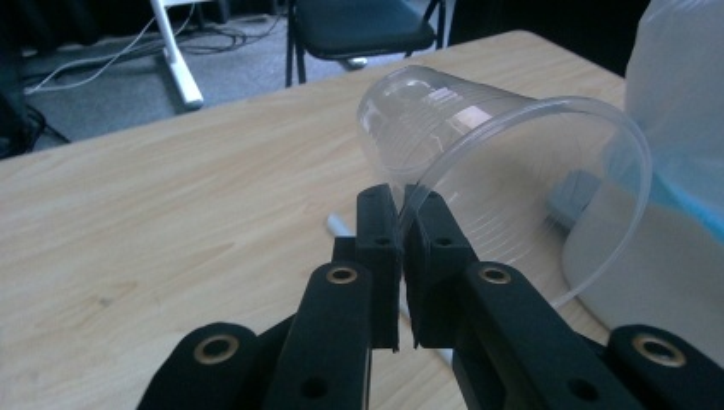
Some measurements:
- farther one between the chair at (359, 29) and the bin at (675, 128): The chair.
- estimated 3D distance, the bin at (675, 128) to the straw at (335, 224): 21.9 cm.
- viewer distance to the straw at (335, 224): 30.2 cm.
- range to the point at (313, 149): 37.8 cm.
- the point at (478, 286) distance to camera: 7.1 cm.
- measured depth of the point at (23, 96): 132.1 cm.
